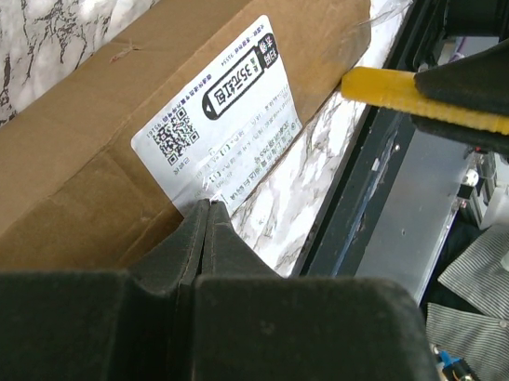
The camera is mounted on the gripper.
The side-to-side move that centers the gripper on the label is 1 cm to the right.
